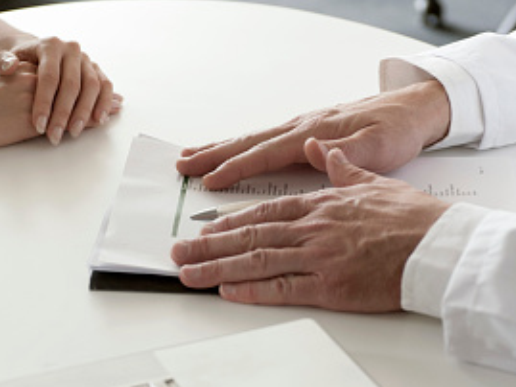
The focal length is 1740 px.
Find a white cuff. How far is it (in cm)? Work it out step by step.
Location: (438, 259)
Endpoints: (411, 309), (469, 204)
Apparent span = √((469 - 411)² + (309 - 204)²) = 120 px
Actual span ≈ 7.3 cm
Depth = focal length × actual span / apparent span = 1740 × 7.3 / 120 = 105.8 cm
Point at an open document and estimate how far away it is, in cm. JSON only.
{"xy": [183, 196], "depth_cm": 119.1}
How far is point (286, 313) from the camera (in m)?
1.072
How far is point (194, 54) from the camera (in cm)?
143.7
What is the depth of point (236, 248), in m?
1.105
